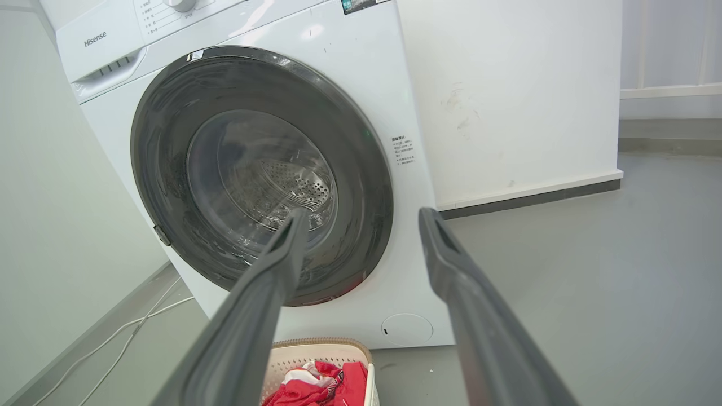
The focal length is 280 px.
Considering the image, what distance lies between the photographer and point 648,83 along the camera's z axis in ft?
3.691

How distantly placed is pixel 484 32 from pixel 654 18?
0.813 m

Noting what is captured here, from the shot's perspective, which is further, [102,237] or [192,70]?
[102,237]

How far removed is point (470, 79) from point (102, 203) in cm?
151.3

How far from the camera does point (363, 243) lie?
0.483 metres

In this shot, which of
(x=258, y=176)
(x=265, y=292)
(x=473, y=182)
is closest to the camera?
(x=265, y=292)

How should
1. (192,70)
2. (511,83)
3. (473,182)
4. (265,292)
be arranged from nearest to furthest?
(265,292), (192,70), (511,83), (473,182)

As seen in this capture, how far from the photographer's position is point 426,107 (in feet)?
3.182

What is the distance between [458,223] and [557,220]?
12.94 inches

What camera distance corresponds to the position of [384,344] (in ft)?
2.135

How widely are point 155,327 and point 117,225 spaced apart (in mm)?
485

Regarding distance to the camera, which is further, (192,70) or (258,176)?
(258,176)

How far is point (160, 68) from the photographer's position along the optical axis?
448 millimetres

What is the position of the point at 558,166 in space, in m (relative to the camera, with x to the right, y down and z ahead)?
(0.715, -0.114, 0.984)

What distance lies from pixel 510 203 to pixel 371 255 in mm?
813

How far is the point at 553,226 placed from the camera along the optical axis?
2.994 ft

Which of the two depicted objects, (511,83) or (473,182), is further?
(473,182)

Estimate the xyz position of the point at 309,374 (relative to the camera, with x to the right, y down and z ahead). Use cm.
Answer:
(-10.3, 36.5, 57.3)

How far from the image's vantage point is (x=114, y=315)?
1110mm

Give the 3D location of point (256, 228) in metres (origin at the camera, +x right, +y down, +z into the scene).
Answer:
(-0.226, 0.065, 0.614)

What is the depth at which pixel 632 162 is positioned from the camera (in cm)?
110.7

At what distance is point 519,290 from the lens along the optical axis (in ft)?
2.407

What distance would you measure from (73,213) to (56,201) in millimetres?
69
